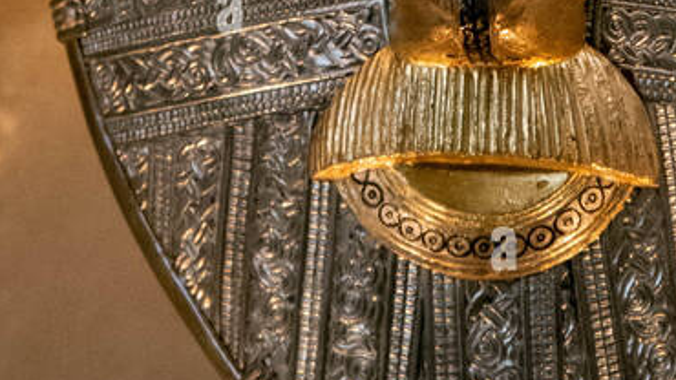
depth reading for the helmet mouth piece located at (x=486, y=156) ... 48.3 cm
range to the point at (x=671, y=349) ... 52.0 cm
the point at (x=570, y=103) camera depth ... 48.9 cm
distance the point at (x=141, y=136) to the helmet mouth piece located at (x=486, y=156) ... 7.9 cm
